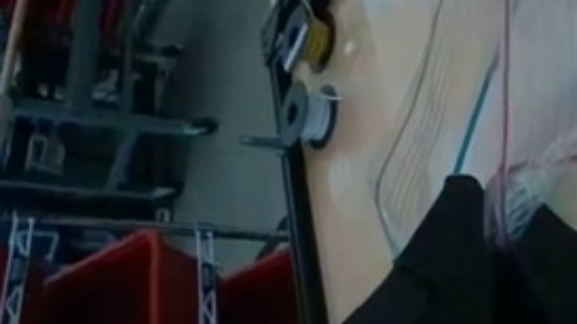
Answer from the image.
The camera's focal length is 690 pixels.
lens-to-pixel (470,240) distance: 3.1 inches
closer to camera (pixel (1,138) vs pixel (434,126)): pixel (434,126)
pixel (201,253) depth: 58.4 inches
nearer item, pixel (280,70) vs pixel (556,246): pixel (556,246)
Euclidean pixel (1,138)–pixel (556,246): 151.6 inches
